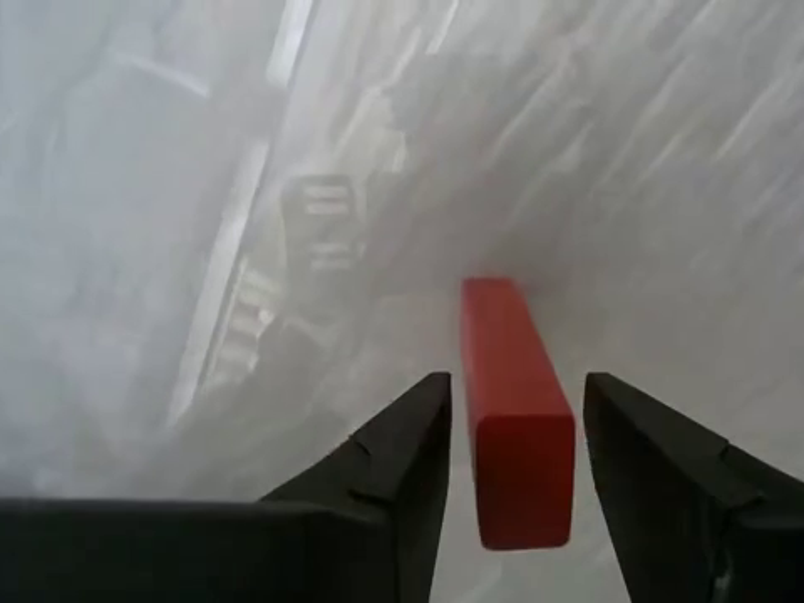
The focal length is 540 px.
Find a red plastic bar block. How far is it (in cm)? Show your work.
Location: (516, 417)
Opposite edges: (469, 417), (569, 406)
Size in pixels = √((569 − 469)² + (417 − 406)²) = 101 px
True size ≈ 1.6 cm
Depth = focal length × true size ÷ size in pixels = 540 × 1.6 ÷ 101 = 8.6 cm
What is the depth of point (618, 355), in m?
0.165
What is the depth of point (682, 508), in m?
0.066
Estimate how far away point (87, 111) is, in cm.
14.0
